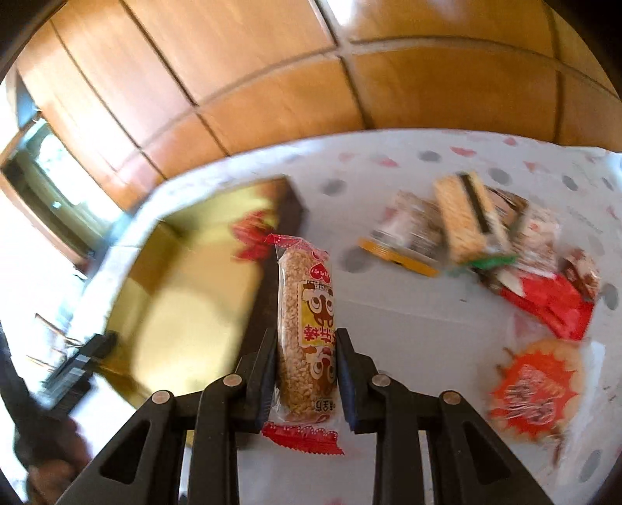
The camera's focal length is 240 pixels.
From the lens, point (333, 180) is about 29 centimeters away.
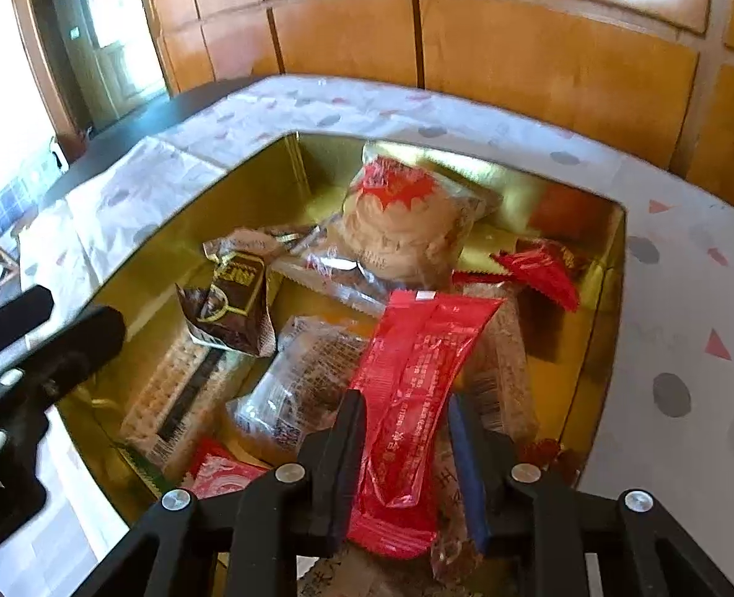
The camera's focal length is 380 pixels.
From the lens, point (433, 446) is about 12 centimeters away.
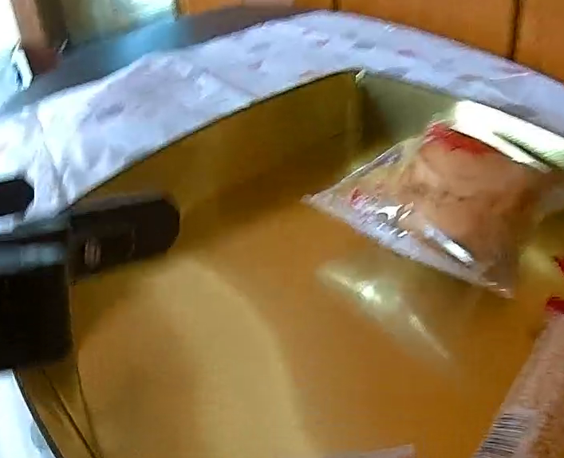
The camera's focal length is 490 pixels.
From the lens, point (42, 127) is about 50 centimeters away.
